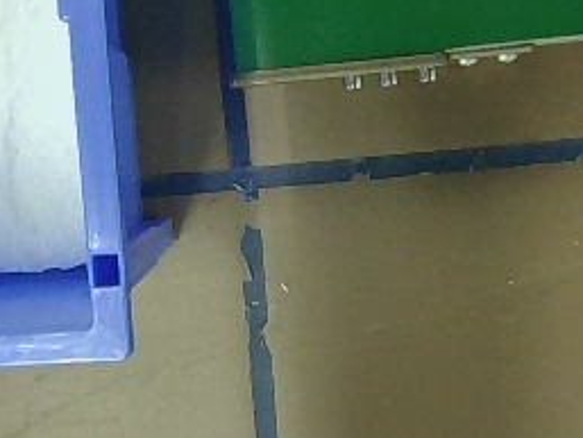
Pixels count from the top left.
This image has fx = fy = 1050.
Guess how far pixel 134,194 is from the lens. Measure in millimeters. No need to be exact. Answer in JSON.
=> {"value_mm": 447}
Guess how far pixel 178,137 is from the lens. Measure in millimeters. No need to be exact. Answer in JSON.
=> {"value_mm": 470}
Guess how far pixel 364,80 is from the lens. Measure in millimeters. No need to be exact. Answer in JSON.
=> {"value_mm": 461}
